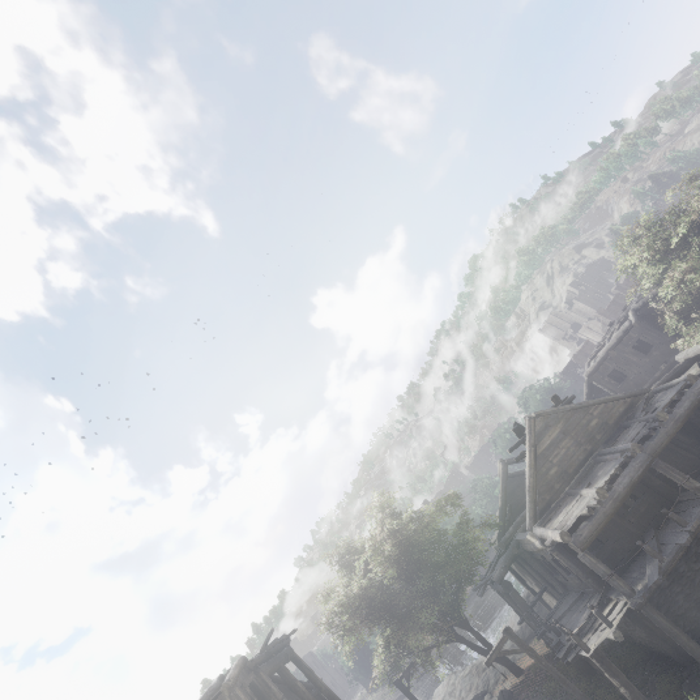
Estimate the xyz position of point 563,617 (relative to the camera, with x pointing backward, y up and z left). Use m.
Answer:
(-18.29, -11.77, -9.27)

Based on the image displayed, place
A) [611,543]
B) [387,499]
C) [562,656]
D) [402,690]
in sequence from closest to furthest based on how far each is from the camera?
1. [562,656]
2. [611,543]
3. [402,690]
4. [387,499]

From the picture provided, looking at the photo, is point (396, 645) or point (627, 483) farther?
point (396, 645)

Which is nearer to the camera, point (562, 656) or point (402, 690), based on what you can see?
point (562, 656)

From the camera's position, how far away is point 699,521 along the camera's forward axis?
48.1 feet

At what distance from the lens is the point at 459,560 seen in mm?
24800

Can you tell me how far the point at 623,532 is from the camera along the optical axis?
17.2 m

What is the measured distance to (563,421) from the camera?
20.1m

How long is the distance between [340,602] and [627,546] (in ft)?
57.1

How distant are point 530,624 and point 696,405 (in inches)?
541

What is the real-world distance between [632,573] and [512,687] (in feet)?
48.1

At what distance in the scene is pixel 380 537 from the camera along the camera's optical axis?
24.2 meters

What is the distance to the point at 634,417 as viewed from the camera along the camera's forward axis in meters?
19.5

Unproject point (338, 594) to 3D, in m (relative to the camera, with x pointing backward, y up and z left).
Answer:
(-25.19, -15.37, 0.75)

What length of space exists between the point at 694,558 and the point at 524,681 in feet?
44.8

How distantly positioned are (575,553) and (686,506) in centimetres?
429

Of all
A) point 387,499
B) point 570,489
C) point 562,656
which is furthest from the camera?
point 387,499

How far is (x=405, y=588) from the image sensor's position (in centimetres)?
2713

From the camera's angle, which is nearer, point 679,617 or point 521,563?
point 679,617

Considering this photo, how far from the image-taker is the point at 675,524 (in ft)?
52.1

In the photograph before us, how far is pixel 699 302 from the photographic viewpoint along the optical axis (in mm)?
26239

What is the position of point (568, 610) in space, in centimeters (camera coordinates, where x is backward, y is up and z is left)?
(-1815, -1138, -941)

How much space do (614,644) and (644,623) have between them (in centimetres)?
536
